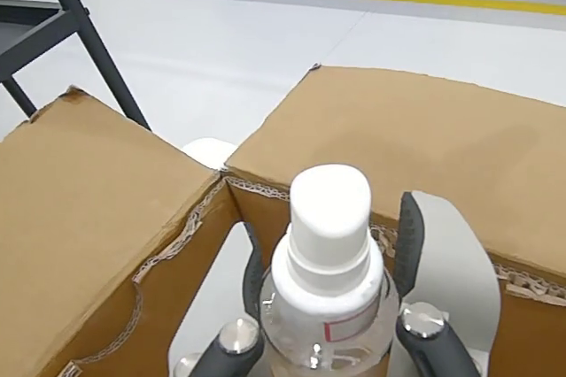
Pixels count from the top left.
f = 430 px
Query: Estimate the white cap @ (331, 199)'s real width, not how big it looks in the image.
Result: roughly 0.016 metres
Query: Which of the two, the box @ (20, 310) or the bottle, is further from the camera?
Result: The box is the more distant one.
Query: Need depth of the white cap @ (331, 199) from the camera.
Result: Close to 0.084 metres.
